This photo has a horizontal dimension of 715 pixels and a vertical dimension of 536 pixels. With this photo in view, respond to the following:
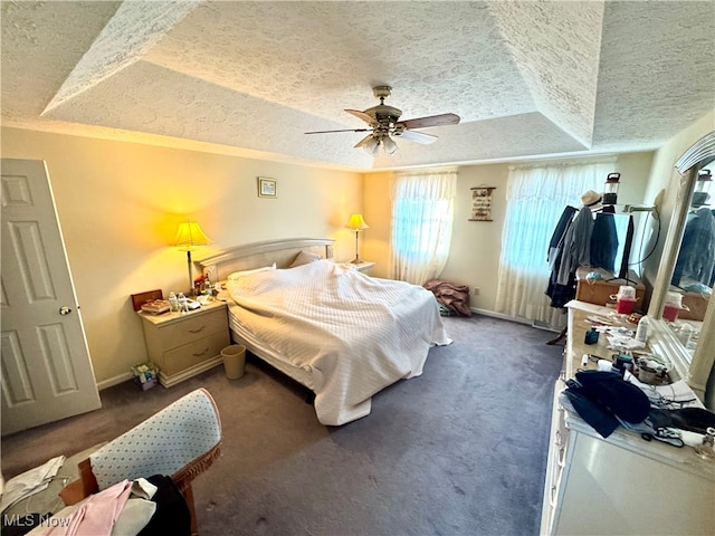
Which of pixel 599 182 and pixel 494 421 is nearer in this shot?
pixel 494 421

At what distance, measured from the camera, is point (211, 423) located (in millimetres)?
1354

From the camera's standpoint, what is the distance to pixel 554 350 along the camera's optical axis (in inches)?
132

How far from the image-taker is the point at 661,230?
217cm

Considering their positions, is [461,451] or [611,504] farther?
[461,451]

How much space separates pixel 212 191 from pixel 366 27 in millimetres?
2485

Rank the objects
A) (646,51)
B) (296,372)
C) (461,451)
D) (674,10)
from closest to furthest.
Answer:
(674,10)
(646,51)
(461,451)
(296,372)

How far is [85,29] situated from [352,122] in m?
2.42

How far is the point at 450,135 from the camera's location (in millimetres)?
3479

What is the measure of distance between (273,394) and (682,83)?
3.31 metres

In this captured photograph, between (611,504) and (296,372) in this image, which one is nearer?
(611,504)

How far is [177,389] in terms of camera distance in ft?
8.66

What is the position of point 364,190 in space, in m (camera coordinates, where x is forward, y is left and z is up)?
(5.38, -0.14, 1.48)

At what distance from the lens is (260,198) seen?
3701 mm

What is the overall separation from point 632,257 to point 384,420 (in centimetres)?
310

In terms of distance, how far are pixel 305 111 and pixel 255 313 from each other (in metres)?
2.04

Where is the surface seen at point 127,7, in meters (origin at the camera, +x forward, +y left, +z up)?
(0.97, 0.79, 0.90)

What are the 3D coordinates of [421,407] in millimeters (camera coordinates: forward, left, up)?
(2414, -549, -1188)

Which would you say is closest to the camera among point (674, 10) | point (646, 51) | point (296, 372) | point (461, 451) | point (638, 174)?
point (674, 10)

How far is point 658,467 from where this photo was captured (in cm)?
94

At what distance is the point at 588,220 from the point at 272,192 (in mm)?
3701

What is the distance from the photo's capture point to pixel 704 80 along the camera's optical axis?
130 centimetres

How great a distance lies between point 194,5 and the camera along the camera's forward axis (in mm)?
1201
